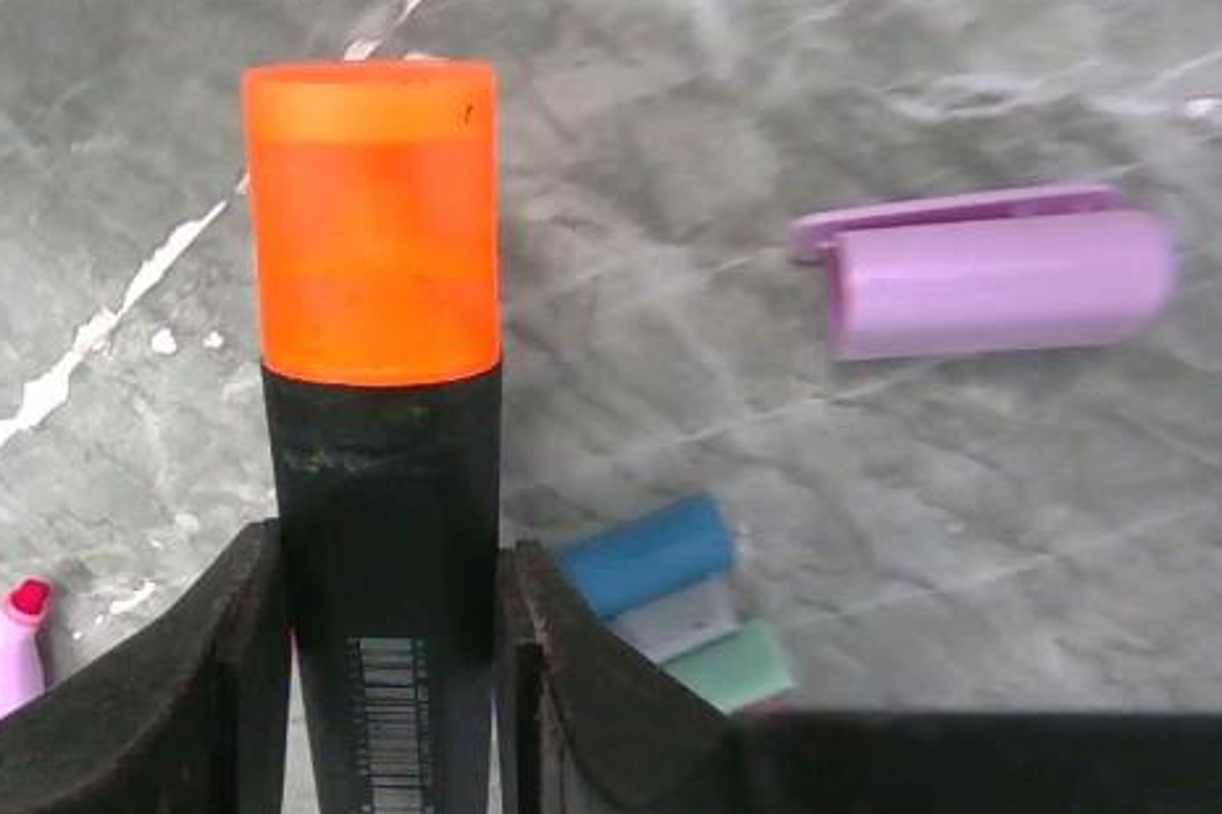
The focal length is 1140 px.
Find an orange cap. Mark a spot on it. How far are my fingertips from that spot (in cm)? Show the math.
Where the fingertips would meet: pixel (404, 563), depth: about 14.9 cm
Orange cap: pixel (369, 135), depth: about 11.3 cm
Ahead = object depth - fingertip depth = 11.3 - 14.9 = -3.6 cm
Right of the fingertips: about -0.2 cm
Down from the fingertips: about -4.7 cm
Straight-line distance = sqrt(ahead^2 + right^2 + down^2) = sqrt((-3.6)^2 + (-0.2)^2 + (-4.7)^2) = 5.9 cm
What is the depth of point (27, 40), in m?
0.177
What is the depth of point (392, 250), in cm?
11.7
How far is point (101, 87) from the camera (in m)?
0.177
